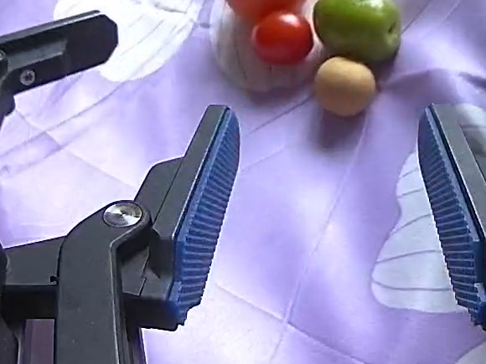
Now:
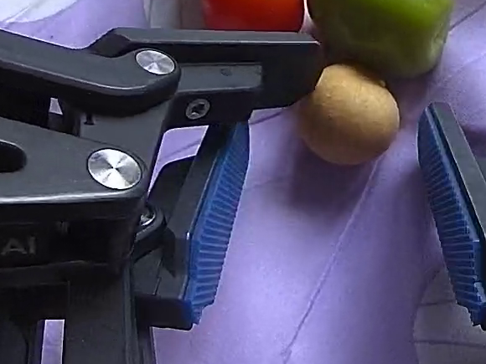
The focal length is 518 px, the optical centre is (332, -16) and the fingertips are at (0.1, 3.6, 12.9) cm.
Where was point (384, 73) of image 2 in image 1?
[364, 58]
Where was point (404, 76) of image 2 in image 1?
[377, 59]
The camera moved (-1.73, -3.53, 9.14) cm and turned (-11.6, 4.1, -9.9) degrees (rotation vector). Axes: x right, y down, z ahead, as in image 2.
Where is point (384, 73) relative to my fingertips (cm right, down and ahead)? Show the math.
Match in image 1: (364, 58)
Lens distortion: small
Without the rotation = (364, 58) rotated by (11.6, -4.1, 9.9) degrees = (323, -46)
Parallax in y = -46 − 73 = -119 px
Pixels from centre = -46 − (-16) = -30 px
Depth = (focal length × move down − pixels from centre × move ahead) ÷ parallax = (518 × (-3.53) − (-30) × 9.14) ÷ (-119) = (-1828.54 − (-274.2)) ÷ (-119) = -1554.34 ÷ (-119) = 13.1 cm
Right of the camera = (x − centre x) × depth ÷ focal length = (384 − 332) × 13.1 ÷ 518 = 1.3 cm
Down from the camera = (y − centre y) × depth ÷ focal length = (73 − (-16)) × 13.1 ÷ 518 = 2.3 cm
From the fingertips = (right, down, depth) − fingertips = (1.3, 2.3, 13.1) − (0.1, 3.6, 12.9) = (1.2, -1.3, 0.2) cm
If I closed now, would that point be between the fingertips? maybe
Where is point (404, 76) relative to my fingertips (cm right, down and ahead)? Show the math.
Match in image 1: (377, 59)
Lens distortion: small
Without the rotation = (377, 59) rotated by (11.6, -4.1, 9.9) degrees = (335, -43)
Parallax in y = -43 − 76 = -119 px
Pixels from centre = -43 − (-16) = -27 px
Depth = (focal length × move down − pixels from centre × move ahead) ÷ parallax = (518 × (-3.53) − (-27) × 9.14) ÷ (-119) = (-1828.54 − (-246.78)) ÷ (-119) = -1581.76 ÷ (-119) = 13.3 cm
Right of the camera = (x − centre x) × depth ÷ focal length = (404 − 332) × 13.3 ÷ 518 = 1.8 cm
Down from the camera = (y − centre y) × depth ÷ focal length = (76 − (-16)) × 13.3 ÷ 518 = 2.4 cm
From the fingertips = (right, down, depth) − fingertips = (1.8, 2.4, 13.3) − (0.1, 3.6, 12.9) = (1.7, -1.2, 0.4) cm
If I closed now, would that point be between the fingertips? maybe
